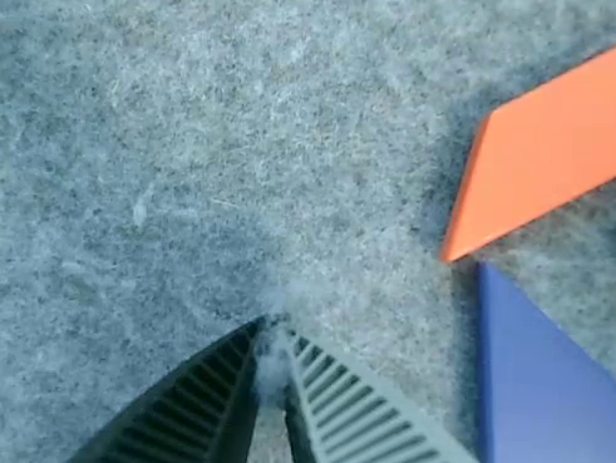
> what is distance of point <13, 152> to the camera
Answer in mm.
Somewhere near 138 mm.
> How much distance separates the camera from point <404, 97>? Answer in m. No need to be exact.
Its depth is about 0.14 m.
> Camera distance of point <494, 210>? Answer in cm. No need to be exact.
Depth: 12 cm.
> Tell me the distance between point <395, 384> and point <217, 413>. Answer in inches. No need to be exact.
Around 2 in.
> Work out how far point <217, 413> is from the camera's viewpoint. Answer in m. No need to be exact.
Roughly 0.10 m.
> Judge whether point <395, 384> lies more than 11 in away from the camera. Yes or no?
no
